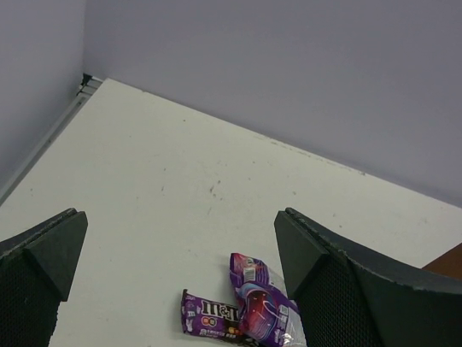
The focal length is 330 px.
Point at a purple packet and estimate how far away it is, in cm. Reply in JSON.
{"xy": [209, 319], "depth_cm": 43.4}
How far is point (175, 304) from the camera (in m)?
0.457
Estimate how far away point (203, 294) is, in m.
0.477
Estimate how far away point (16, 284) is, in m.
0.093
